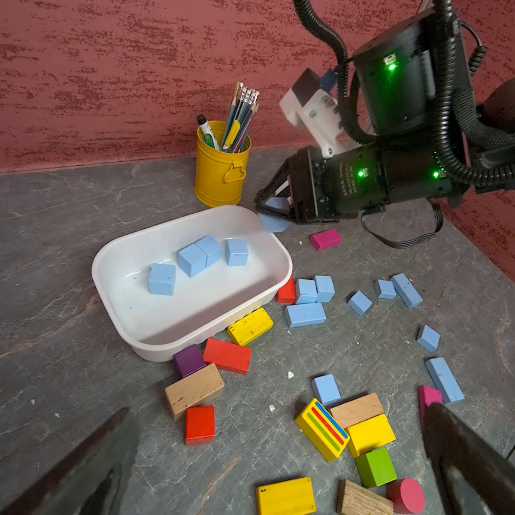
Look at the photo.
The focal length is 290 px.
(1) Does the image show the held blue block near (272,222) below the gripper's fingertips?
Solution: no
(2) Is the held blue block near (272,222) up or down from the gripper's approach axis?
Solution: down
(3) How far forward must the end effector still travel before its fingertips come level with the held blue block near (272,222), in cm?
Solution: 25.9 centimeters
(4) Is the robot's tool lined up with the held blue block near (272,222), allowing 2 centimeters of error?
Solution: no
